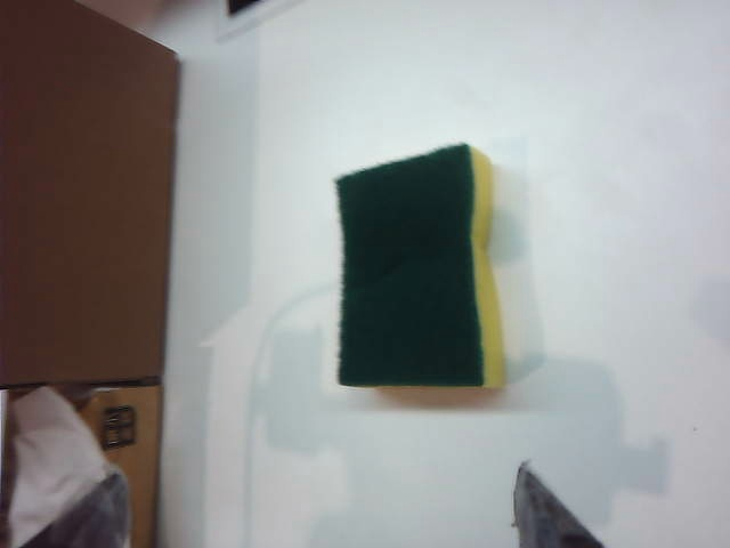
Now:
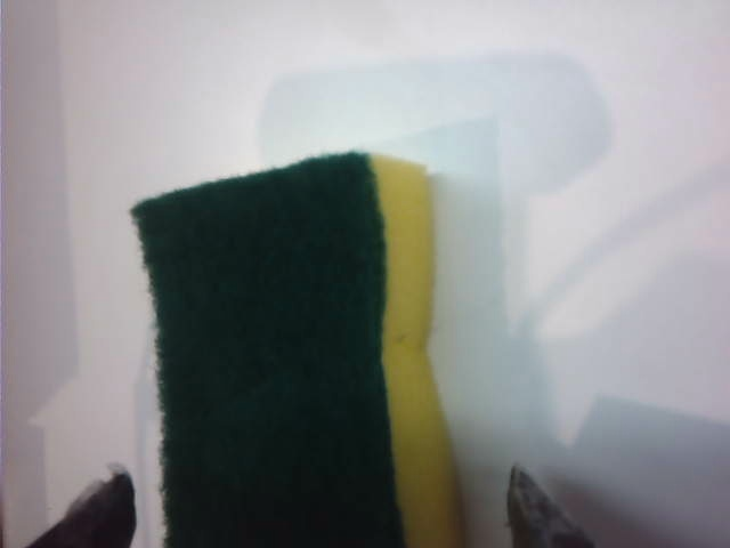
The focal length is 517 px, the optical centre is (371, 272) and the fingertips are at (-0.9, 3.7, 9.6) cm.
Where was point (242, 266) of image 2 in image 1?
[397, 204]
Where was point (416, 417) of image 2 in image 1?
[484, 285]
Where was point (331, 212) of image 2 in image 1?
[449, 172]
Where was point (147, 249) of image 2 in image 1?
[342, 201]
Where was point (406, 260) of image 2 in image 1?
[481, 198]
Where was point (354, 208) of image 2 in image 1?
[461, 168]
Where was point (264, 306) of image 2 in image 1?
[408, 223]
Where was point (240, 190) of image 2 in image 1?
[399, 165]
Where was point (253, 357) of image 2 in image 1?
[400, 250]
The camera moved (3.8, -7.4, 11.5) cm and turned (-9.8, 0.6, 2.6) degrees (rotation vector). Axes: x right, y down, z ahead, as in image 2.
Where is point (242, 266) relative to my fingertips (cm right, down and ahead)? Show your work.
Match in image 1: (397, 204)
Lens distortion: small
Corrected for the turn = (397, 204) rotated by (9.8, -0.6, -2.6) degrees = (387, 110)
Shift in y = 110 − 266 = -156 px
Pixels from centre = 110 − 272 = -162 px
Depth = (focal length × move down − pixels from centre × move ahead) / shift = (517 × (-7.4) − (-162) × 11.5) / (-156) = (-3825.8 − (-1863)) / (-156) = -1962.8 / (-156) = 12.6 cm
Right of the camera = (x − centre x) × depth / focal length = (242 − 371) × 12.6 / 517 = -3.1 cm
Down from the camera = (y − centre y) × depth / focal length = (266 − 272) × 12.6 / 517 = -0.1 cm
Offset = (right, down, depth) − fingertips = (-3.1, -0.1, 12.6) − (-0.9, 3.7, 9.6) = (-2.2, -3.8, 3.0) cm
Would the fingertips close on that exact spot? no
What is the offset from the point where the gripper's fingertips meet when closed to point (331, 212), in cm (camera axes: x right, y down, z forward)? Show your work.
Match in image 1: (449, 172)
Lens distortion: small
Corrected for the turn = (449, 172) rotated by (9.8, -0.6, -2.6) degrees = (440, 73)
Shift in y = 73 − 212 = -139 px
Pixels from centre = 73 − 272 = -199 px
Depth = (focal length × move down − pixels from centre × move ahead) / shift = (517 × (-7.4) − (-199) × 11.5) / (-139) = (-3825.8 − (-2288.5)) / (-139) = -1537.3 / (-139) = 11.1 cm
Right of the camera = (x − centre x) × depth / focal length = (331 − 371) × 11.1 / 517 = -0.9 cm
Down from the camera = (y − centre y) × depth / focal length = (212 − 272) × 11.1 / 517 = -1.3 cm
Offset = (right, down, depth) − fingertips = (-0.9, -1.3, 11.1) − (-0.9, 3.7, 9.6) = (0.0, -5.0, 1.5) cm
Would the fingertips close on that exact spot? no
